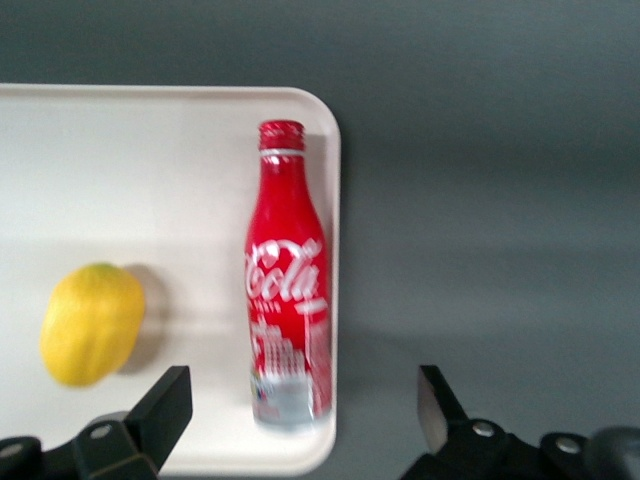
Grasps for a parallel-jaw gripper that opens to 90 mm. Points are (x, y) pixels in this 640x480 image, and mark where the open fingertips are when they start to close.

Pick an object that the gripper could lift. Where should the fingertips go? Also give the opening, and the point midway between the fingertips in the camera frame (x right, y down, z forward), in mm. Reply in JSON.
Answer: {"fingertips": [[44, 305], [160, 333]], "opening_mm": 80, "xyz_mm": [-151, 54, 259]}

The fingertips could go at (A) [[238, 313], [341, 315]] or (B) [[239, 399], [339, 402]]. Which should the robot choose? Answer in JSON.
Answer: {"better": "A", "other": "off_balance"}

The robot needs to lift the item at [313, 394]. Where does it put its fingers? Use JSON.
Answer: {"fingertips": [[234, 276], [343, 273]]}

